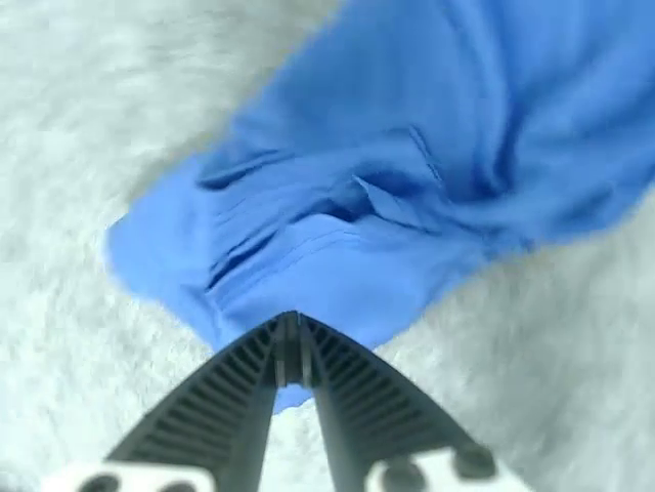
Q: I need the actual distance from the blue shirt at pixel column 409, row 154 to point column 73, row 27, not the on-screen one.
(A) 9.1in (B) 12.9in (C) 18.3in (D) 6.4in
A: D
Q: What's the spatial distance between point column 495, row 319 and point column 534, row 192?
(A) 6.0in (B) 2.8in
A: B
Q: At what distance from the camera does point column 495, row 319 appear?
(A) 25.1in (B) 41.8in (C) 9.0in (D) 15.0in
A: C
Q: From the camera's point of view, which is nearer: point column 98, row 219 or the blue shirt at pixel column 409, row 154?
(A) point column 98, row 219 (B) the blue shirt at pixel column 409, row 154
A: B
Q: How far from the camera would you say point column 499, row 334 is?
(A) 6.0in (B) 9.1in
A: B
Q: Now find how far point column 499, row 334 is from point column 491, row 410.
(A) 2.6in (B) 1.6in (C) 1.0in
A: B
